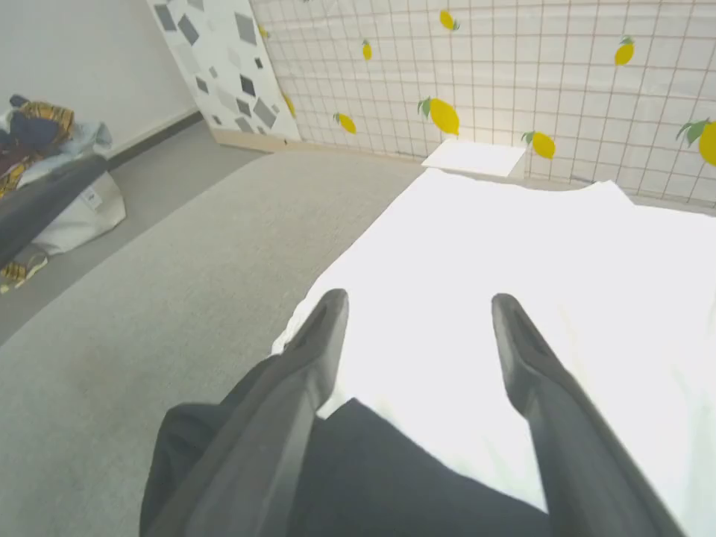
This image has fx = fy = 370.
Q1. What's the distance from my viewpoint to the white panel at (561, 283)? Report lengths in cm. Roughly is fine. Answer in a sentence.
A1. From the lens, the white panel at (561, 283) is about 25 cm away.

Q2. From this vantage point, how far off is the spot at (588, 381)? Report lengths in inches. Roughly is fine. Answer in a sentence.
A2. Seen from the camera, the spot at (588, 381) lies at a depth of 8 in.

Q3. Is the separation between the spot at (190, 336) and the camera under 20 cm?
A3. No

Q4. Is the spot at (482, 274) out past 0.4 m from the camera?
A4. No

